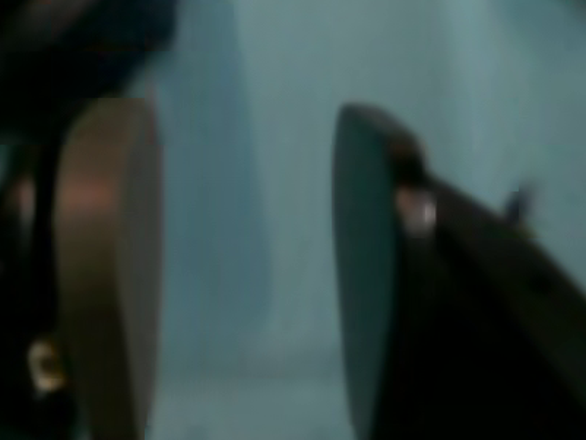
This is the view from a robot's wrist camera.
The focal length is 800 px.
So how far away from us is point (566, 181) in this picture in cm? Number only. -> 21.9
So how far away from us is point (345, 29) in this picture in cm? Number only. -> 21.5
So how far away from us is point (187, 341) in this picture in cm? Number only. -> 20.2
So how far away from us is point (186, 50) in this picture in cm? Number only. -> 20.9
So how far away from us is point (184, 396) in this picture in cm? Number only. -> 20.1
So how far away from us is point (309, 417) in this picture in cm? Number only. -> 20.4
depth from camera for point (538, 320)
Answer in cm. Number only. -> 7.3
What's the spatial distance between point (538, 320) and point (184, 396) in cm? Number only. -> 14.1
